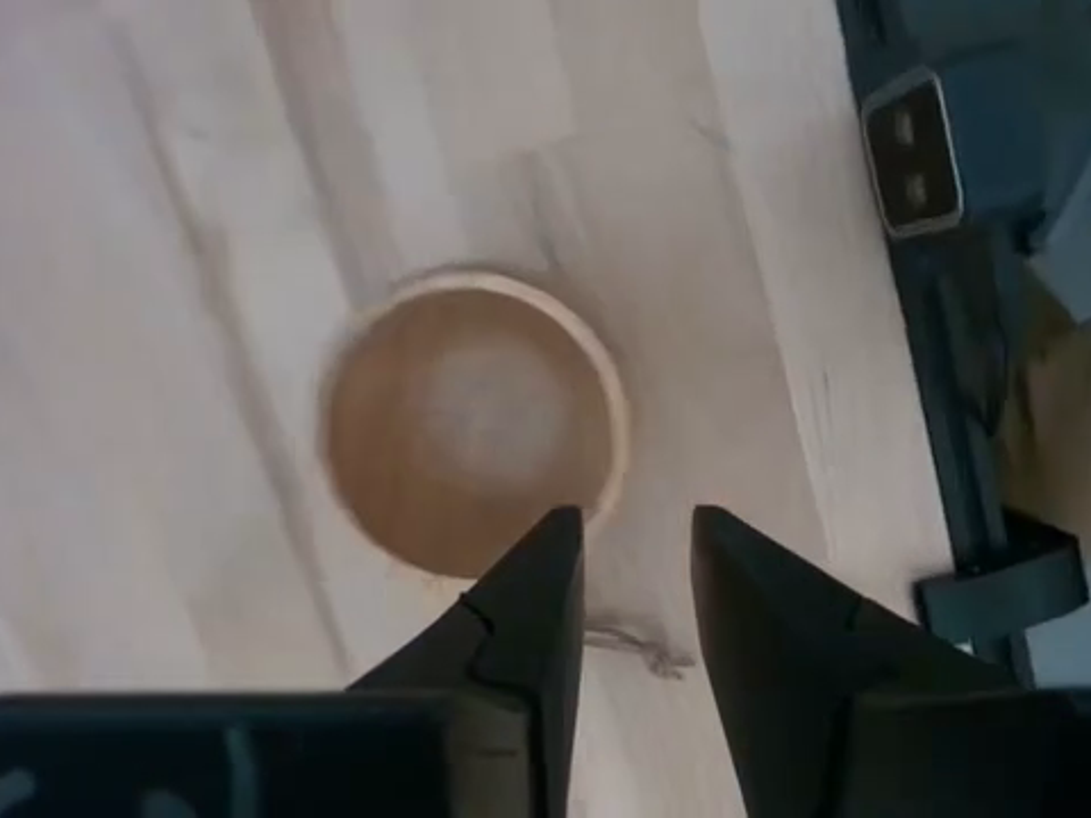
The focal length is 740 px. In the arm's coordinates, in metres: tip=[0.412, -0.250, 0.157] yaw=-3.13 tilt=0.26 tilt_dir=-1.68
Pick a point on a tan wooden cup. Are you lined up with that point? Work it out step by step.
Tan wooden cup: pixel (476, 426)
Where the gripper would land: (603, 457)
Error right in the picture ~ -0.041 m
Error up in the picture ~ 0.002 m
Picture right, in the arm's axes = (cos(yaw), sin(yaw)) = (cos(-3.13), sin(-3.13)) = (-1.000, -0.012)
Picture up, in the arm's axes = (-sin(yaw), cos(yaw)) = (0.012, -1.000)
Move = error right * picture right + error up * picture up = -0.041 * (-1.000, -0.012) + 0.002 * (0.012, -1.000) = (0.041, -0.002) m
New position = tip + move = (0.412, -0.250) + (0.041, -0.002) = (0.453, -0.252) m
Length of the move = sqrt(0.041**2 + (-0.002)**2) = 0.041 m
Lined up (within 0.02 m)? 0.041 >= 0.02, so no
